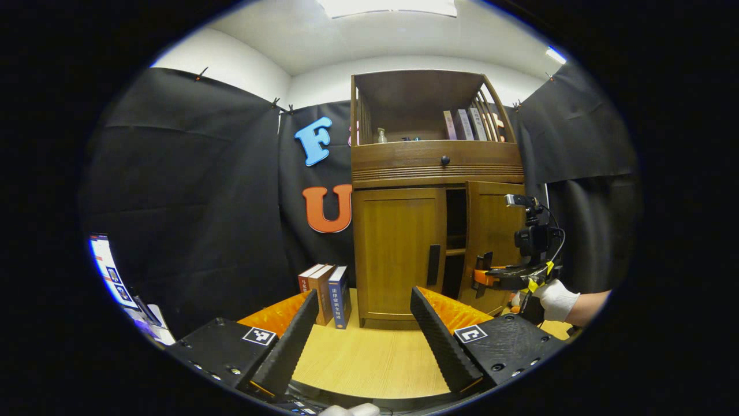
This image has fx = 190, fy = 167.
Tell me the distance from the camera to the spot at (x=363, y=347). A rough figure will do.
450 mm

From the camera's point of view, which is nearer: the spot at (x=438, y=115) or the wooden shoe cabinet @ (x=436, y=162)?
the wooden shoe cabinet @ (x=436, y=162)

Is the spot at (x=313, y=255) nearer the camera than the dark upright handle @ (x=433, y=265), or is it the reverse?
the dark upright handle @ (x=433, y=265)

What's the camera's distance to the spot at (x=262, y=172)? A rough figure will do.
858 mm

